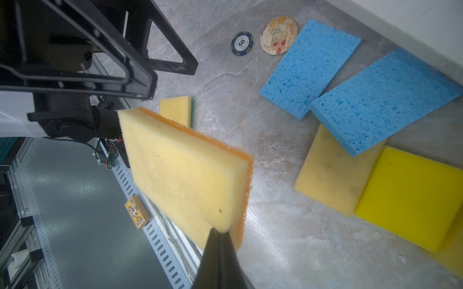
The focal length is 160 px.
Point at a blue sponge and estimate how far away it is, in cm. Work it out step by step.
Pixel: (322, 48)
Edges: (287, 51), (330, 80)
Size in the image = sqrt((330 - 287)**2 + (80 - 51)**2) = 52 px
True size ~ 7.3 cm
Distance from the camera = focal length * true size / size in the image = 160 * 7.3 / 52 = 22.5 cm
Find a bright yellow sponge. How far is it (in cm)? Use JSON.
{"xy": [410, 201], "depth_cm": 17.3}
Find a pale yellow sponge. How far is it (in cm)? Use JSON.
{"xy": [193, 175], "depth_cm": 8.4}
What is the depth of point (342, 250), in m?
0.214
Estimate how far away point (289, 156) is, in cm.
24.7
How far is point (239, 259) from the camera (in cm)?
26.6
